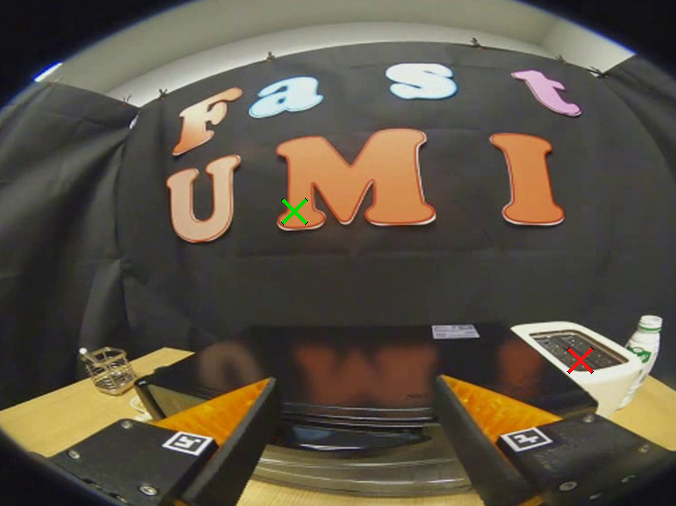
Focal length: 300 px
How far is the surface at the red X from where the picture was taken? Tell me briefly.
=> It's 0.231 metres away.
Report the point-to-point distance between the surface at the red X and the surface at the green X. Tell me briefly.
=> It comes to 0.693 metres.
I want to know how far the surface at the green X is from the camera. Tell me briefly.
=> Estimated at 0.744 metres.
